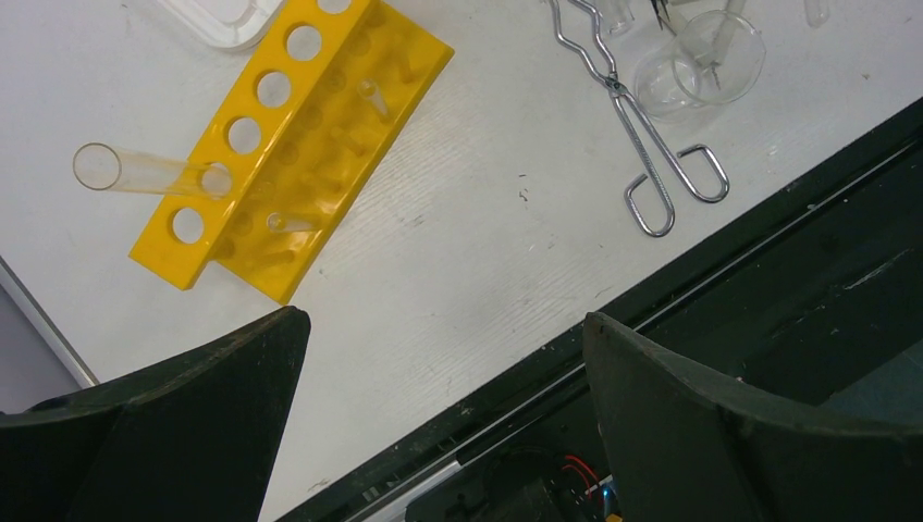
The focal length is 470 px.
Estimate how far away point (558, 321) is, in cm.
37.7
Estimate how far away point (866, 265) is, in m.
0.371
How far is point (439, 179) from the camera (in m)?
0.365
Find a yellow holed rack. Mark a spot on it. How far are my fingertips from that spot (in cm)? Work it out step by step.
Where the fingertips would meet: pixel (442, 320), depth ~ 14.9 cm
Yellow holed rack: pixel (283, 220), depth ~ 28.5 cm
Ahead = object depth - fingertip depth = 28.5 - 14.9 = 13.6 cm
Right of the fingertips ~ -10.1 cm
Down from the fingertips ~ -4.5 cm
Distance = sqrt(ahead**2 + right**2 + down**2) = sqrt(13.6**2 + (-10.1)**2 + (-4.5)**2) = 17.5 cm
